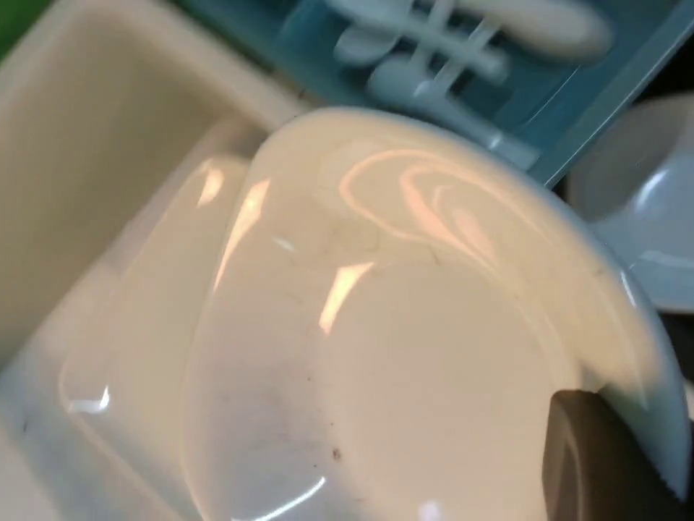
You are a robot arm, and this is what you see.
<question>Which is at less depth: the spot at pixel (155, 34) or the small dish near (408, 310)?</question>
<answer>small dish near (408, 310)</answer>
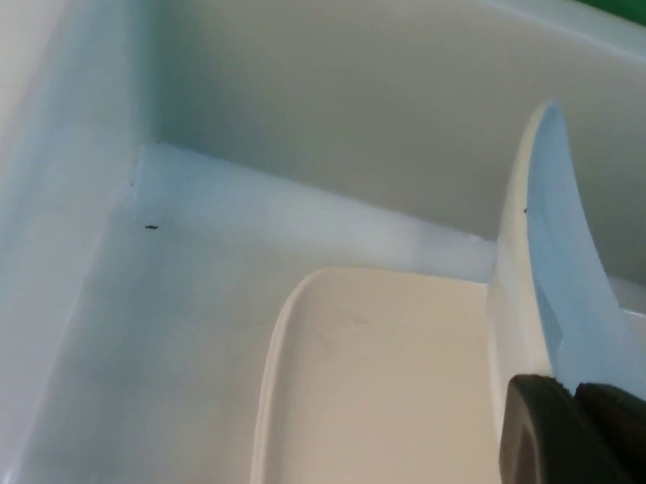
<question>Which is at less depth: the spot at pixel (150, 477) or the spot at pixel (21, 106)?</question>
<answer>spot at pixel (21, 106)</answer>
